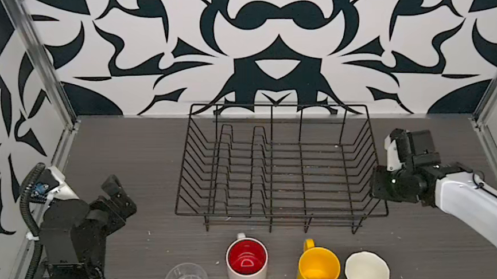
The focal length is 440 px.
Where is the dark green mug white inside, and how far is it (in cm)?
(368, 272), 85.4 cm
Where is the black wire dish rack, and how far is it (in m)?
(271, 162), 1.103 m
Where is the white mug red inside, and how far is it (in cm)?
(246, 258), 93.7 cm
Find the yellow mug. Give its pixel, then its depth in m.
(318, 270), 0.914 m
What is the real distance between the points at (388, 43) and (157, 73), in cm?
60.8
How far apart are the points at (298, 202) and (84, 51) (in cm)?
66.4
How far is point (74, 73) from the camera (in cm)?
117.3
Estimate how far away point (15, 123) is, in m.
1.030
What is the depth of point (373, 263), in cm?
84.0
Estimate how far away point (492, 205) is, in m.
0.582
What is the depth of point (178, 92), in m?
1.226
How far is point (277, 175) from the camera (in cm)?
107.9
